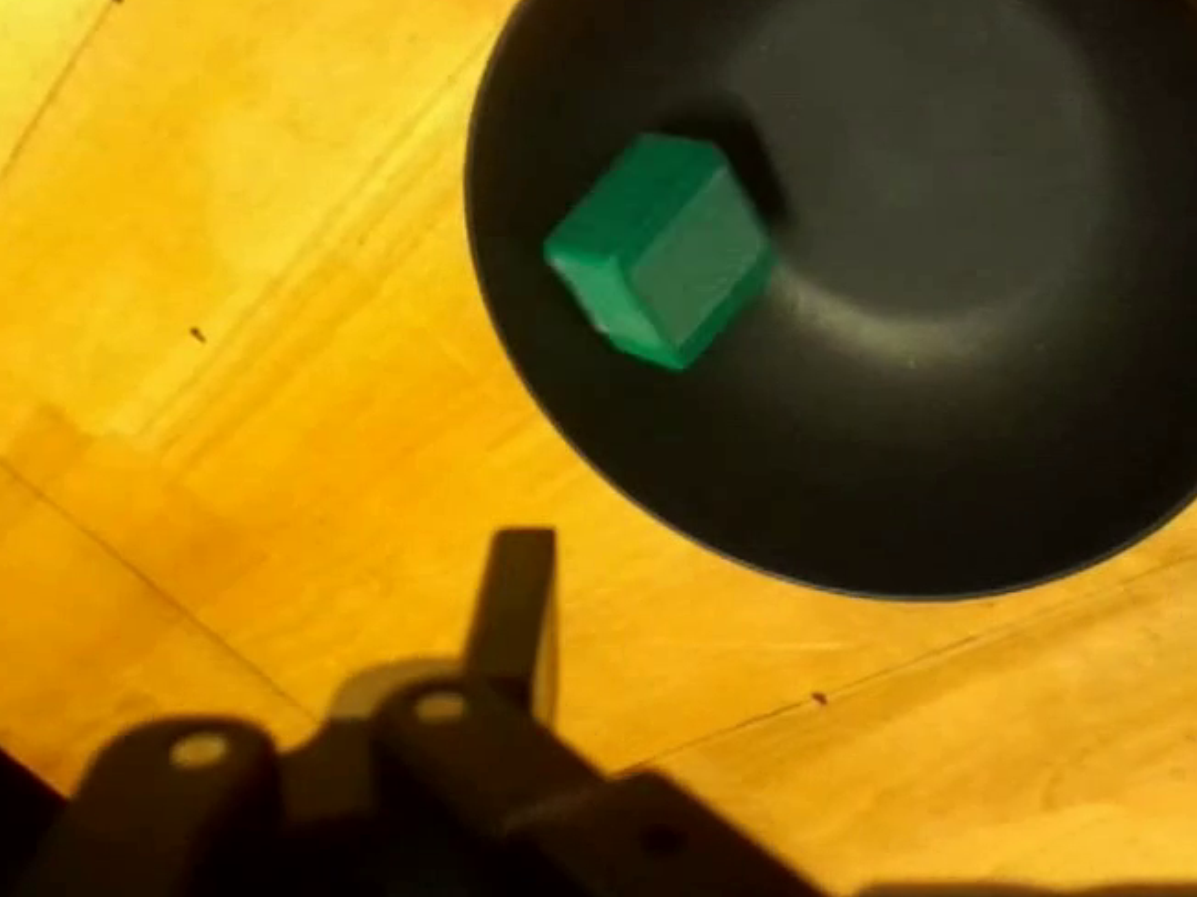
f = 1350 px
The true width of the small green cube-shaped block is 4.9 cm.
